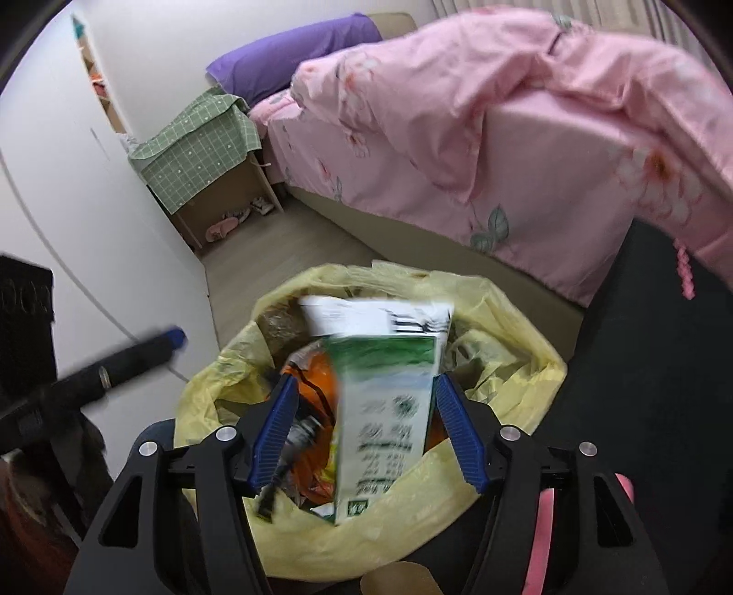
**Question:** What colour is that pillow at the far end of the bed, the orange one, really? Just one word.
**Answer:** Purple

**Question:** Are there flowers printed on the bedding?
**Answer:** Yes, there are flowers.

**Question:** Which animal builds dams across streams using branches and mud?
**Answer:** The beaver

**Question:** Which has the larger depth value, the yellow trash bag at column 513, row 371 or the pink floral quilt at column 481, row 115?
**Answer:** The pink floral quilt.

**Question:** what depth is the green-and-white milk carton at column 390, row 412 at
In inches, please.
**Answer:** Approximately 6.0 inches.

**Question:** How much distance lies between the green-and-white milk carton at column 390, row 412 and the pink floral quilt at column 481, row 115, point to point (inches)?
**Answer:** Approximately 13.9 inches.

**Question:** How far from the camera would you say the spot at pixel column 435, row 317 is (inches)?
**Answer:** Approximately 6.7 inches.

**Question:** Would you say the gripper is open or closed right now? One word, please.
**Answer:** Open

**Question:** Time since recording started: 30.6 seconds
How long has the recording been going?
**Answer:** 30.6 seconds

